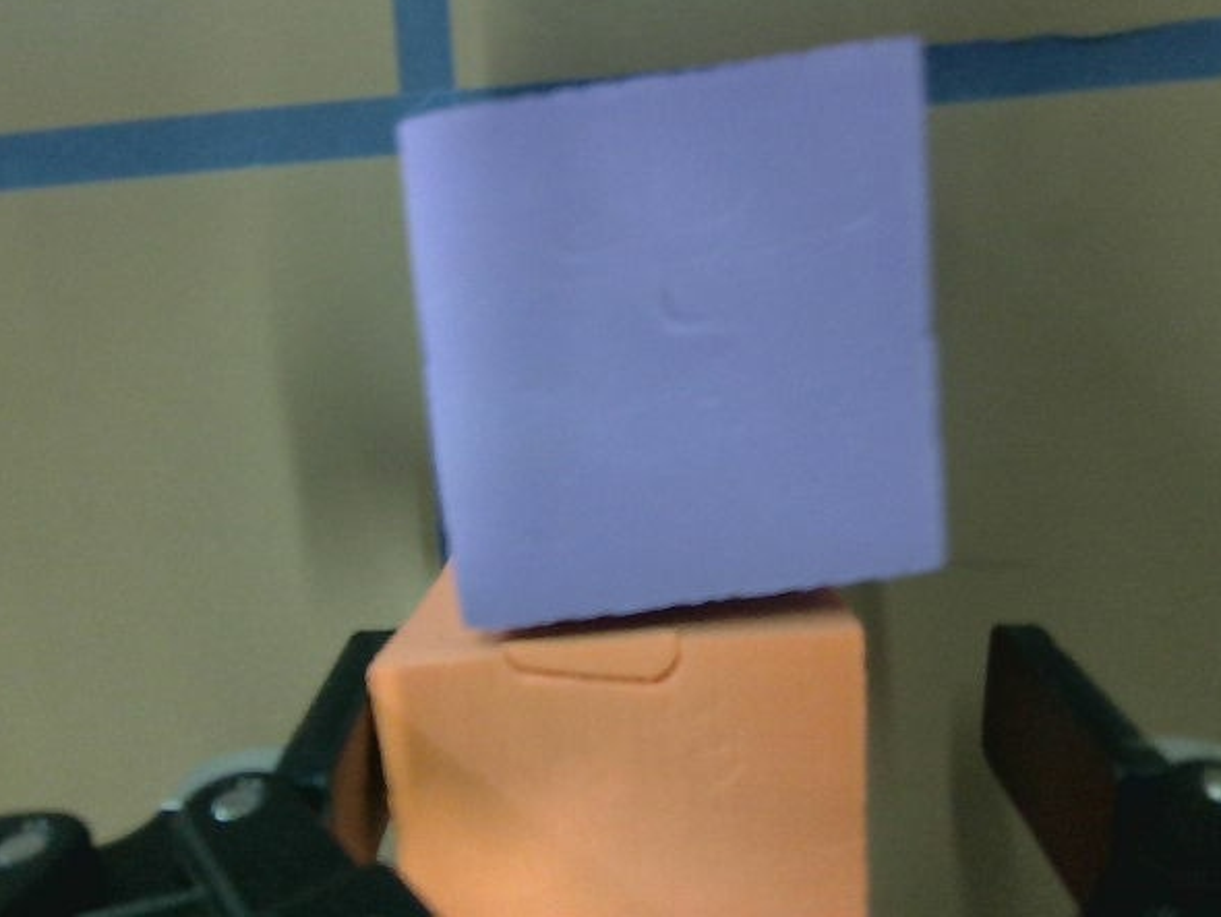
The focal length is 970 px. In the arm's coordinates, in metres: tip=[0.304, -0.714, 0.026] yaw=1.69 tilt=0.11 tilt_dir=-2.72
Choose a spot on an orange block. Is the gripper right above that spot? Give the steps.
Orange block: at (630, 773)
Where the gripper would land: (694, 651)
Offset right in the picture ≈ -0.009 m
Offset up in the picture ≈ -0.001 m
Picture right, in the arm's axes = (cos(yaw), sin(yaw)) = (cos(1.69), sin(1.69)) = (-0.119, 0.993)
Picture up, in the arm's axes = (-sin(yaw), cos(yaw)) = (-0.993, -0.119)
Move = offset right × picture right + offset up × picture up = -0.009 × (-0.119, 0.993) + (-0.001) × (-0.993, -0.119) = (0.002, -0.009) m
Target = tip + move = (0.304, -0.714) + (0.002, -0.009) = (0.306, -0.723) m
Length of the move = √(0.002² + (-0.009)²) = 0.009 m
Lined up (within 0.02 m)? 0.009 < 0.02, so yes
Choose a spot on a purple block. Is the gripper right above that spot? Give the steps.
Purple block: at (671, 328)
Where the gripper would land: (694, 651)
Offset right in the picture ≈ -0.003 m
Offset up in the picture ≈ 0.054 m
Picture right, in the arm's axes = (cos(yaw), sin(yaw)) = (cos(1.69), sin(1.69)) = (-0.119, 0.993)
Picture up, in the arm's axes = (-sin(yaw), cos(yaw)) = (-0.993, -0.119)
Move = offset right × picture right + offset up × picture up = -0.003 × (-0.119, 0.993) + 0.054 × (-0.993, -0.119) = (-0.053, -0.009) m
Target = tip + move = (0.304, -0.714) + (-0.053, -0.009) = (0.251, -0.723) m
Length of the move = √((-0.053)² + (-0.009)²) = 0.054 m
Lined up (within 0.02 m)? 0.054 ≥ 0.02, so no
